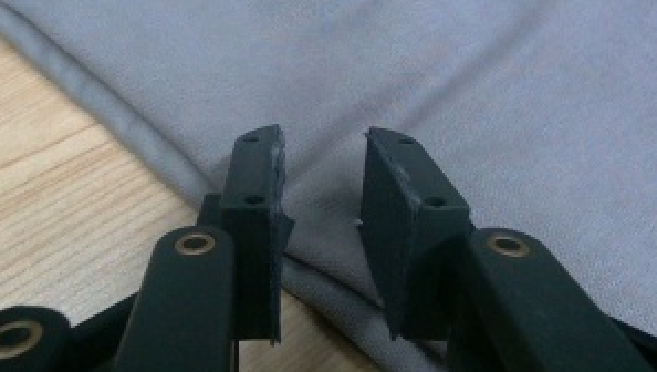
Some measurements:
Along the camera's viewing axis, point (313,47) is 12.1 centimetres out.
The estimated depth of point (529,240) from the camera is 7.3 centimetres.
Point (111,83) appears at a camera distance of 12.3 centimetres.
